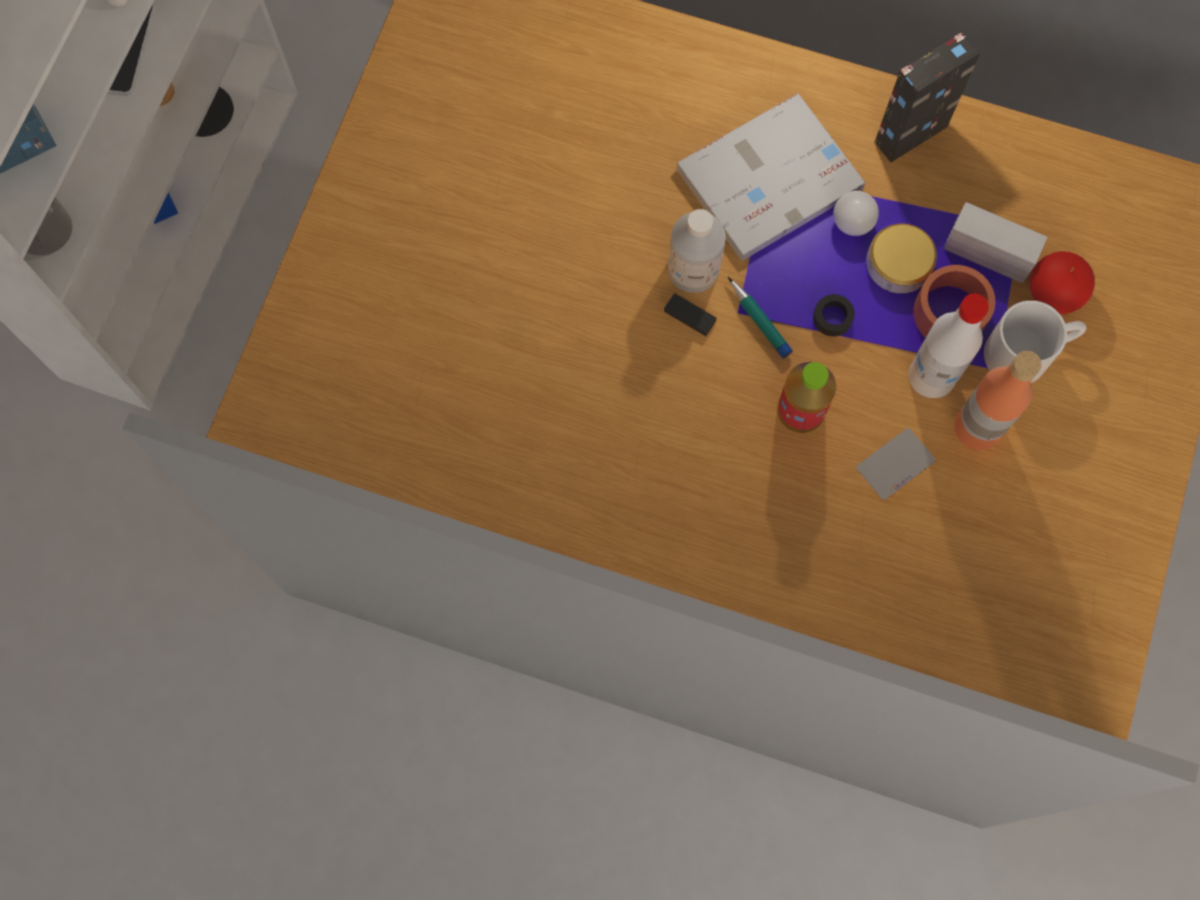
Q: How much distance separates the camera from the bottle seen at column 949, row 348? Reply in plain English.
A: The camera is 1.77m from the bottle seen at column 949, row 348.
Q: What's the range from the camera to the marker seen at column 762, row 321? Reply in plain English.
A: About 1.92m from the camera.
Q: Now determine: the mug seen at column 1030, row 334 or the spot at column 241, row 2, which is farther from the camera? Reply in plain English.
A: I'd go with the spot at column 241, row 2.
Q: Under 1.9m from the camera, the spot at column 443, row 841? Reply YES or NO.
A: NO
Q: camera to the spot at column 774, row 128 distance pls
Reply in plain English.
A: Around 2.00m.
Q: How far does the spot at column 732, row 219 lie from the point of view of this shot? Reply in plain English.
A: 1.96m.
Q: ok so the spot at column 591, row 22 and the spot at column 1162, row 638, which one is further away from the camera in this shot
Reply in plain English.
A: The more distant is the spot at column 1162, row 638.
